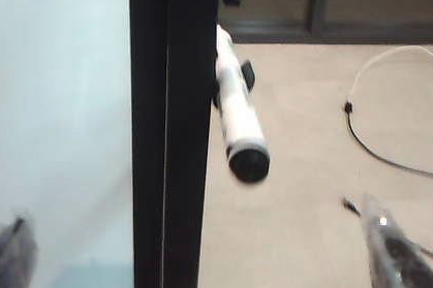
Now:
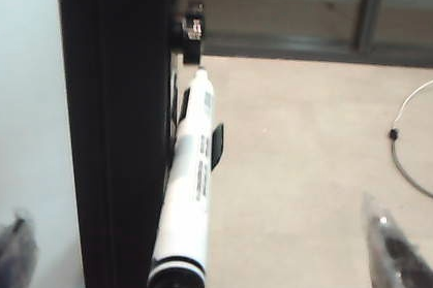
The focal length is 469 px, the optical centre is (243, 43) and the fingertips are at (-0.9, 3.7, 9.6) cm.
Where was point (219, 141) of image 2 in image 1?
[249, 72]
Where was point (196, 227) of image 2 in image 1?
[253, 123]
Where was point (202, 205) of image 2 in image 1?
[252, 110]
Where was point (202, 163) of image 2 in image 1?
[243, 84]
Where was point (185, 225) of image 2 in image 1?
[246, 121]
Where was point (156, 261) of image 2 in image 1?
[231, 146]
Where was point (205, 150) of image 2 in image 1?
[242, 76]
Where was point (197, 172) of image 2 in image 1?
[243, 89]
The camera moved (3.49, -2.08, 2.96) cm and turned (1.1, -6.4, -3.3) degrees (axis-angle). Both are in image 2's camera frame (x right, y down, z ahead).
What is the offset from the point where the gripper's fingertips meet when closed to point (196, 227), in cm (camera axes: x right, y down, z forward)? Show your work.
Match in image 1: (253, 123)
Lens distortion: small
Without the rotation = (253, 123) rotated by (-1.1, 6.4, 3.3) degrees = (301, 135)
Shift in x = 301 - 196 = 105 px
Pixels from centre = 301 - 243 = 58 px
Depth = (focal length * move right - pixels from centre * move ahead) / shift = (469 * 3.49 - 58 * 2.96) / 105 = (1636.81 - 171.68) / 105 = 1465.13 / 105 = 14.0 cm
Right of the camera = (x - centre x) * depth / focal length = (196 - 243) * 14.0 / 469 = -1.4 cm
Down from the camera = (y - centre y) * depth / focal length = (227 - 43) * 14.0 / 469 = 5.5 cm
Offset = (right, down, depth) - fingertips = (-1.4, 5.5, 14.0) - (-0.9, 3.7, 9.6) = (-0.5, 1.8, 4.4) cm
Between the fingers? no
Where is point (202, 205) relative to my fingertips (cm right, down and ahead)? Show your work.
Match in image 1: (252, 110)
Lens distortion: small
Without the rotation = (252, 110) rotated by (-1.1, 6.4, 3.3) degrees = (301, 122)
Shift in x = 301 - 202 = 99 px
Pixels from centre = 301 - 243 = 58 px
Depth = (focal length * move right - pixels from centre * move ahead) / shift = (469 * 3.49 - 58 * 2.96) / 99 = (1636.81 - 171.68) / 99 = 1465.13 / 99 = 14.8 cm
Right of the camera = (x - centre x) * depth / focal length = (202 - 243) * 14.8 / 469 = -1.3 cm
Down from the camera = (y - centre y) * depth / focal length = (205 - 43) * 14.8 / 469 = 5.1 cm
Offset = (right, down, depth) - fingertips = (-1.3, 5.1, 14.8) - (-0.9, 3.7, 9.6) = (-0.4, 1.4, 5.2) cm
Between the fingers? no
